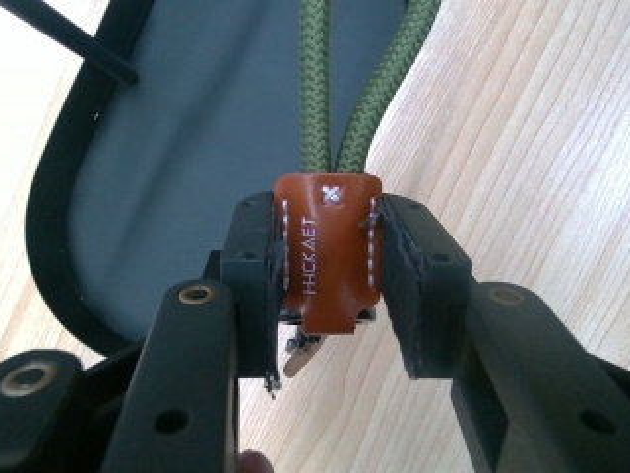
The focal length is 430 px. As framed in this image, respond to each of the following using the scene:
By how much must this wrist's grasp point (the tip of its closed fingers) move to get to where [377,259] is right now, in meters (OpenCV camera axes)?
(0.014, 0.010, 0.000)

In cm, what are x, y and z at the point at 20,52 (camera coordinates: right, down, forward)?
(-18.5, -11.6, 26.0)

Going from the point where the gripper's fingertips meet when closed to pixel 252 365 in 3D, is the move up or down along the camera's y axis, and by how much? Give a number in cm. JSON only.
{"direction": "down", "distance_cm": 3.0}

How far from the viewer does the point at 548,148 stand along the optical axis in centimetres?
24.5

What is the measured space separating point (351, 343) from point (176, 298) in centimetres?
19.6

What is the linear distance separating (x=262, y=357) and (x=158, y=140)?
0.698 feet

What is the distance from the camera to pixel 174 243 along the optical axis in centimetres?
26.3

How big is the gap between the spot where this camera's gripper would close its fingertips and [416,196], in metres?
0.155

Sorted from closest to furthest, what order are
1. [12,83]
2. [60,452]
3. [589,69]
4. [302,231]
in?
[60,452] < [302,231] < [589,69] < [12,83]

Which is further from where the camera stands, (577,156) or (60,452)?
(577,156)

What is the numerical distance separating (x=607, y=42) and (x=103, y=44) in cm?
28.2

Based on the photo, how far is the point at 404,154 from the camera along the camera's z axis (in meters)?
0.250

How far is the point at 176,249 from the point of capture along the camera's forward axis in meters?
0.263

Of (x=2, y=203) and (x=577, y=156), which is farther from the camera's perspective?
(x=2, y=203)

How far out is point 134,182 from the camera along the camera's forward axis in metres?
0.262

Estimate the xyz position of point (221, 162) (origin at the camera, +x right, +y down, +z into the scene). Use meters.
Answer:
(-0.057, -0.045, 0.258)

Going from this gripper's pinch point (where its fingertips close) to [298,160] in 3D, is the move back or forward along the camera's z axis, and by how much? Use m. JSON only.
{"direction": "forward", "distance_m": 0.147}

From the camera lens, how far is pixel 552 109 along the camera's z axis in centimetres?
24.4

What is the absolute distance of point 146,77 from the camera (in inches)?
10.11

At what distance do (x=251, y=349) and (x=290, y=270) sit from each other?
0.027 metres

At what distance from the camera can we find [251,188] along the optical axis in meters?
0.257

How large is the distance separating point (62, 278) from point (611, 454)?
11.15 inches

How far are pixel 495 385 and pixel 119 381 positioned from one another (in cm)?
6.0

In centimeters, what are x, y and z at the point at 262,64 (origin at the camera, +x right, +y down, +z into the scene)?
(-3.1, -10.2, 25.2)

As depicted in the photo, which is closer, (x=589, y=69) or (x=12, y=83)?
(x=589, y=69)

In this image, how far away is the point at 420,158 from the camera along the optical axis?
249mm

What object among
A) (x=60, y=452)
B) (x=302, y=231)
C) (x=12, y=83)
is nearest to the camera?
(x=60, y=452)
